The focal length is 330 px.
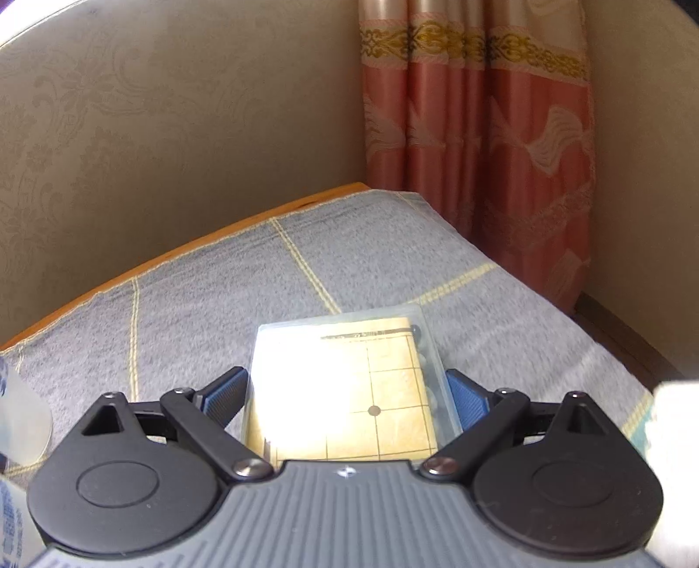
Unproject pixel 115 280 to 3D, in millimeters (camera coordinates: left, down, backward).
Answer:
(233, -14, -270)

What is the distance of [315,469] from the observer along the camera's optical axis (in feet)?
0.20

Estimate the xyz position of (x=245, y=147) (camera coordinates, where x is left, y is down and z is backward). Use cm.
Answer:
(15.9, -23.4, -46.4)

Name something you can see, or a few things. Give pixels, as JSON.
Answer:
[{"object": "clear plastic container", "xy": [350, 385]}]

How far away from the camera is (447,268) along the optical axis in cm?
23.9

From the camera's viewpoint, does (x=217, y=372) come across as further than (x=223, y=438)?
Yes

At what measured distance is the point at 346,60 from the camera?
17.97 inches

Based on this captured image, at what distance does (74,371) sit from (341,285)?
0.747 feet

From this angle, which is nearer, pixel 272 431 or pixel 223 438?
pixel 223 438

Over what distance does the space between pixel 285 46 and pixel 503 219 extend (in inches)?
19.49

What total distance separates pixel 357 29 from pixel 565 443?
0.62m

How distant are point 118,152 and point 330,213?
34.6cm

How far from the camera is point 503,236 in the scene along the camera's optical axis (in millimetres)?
578

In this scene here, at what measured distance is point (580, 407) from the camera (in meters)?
0.08

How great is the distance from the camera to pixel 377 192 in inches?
13.34

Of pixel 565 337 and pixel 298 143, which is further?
pixel 298 143

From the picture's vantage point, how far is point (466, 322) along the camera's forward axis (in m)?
0.20

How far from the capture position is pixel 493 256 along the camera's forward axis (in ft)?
2.06
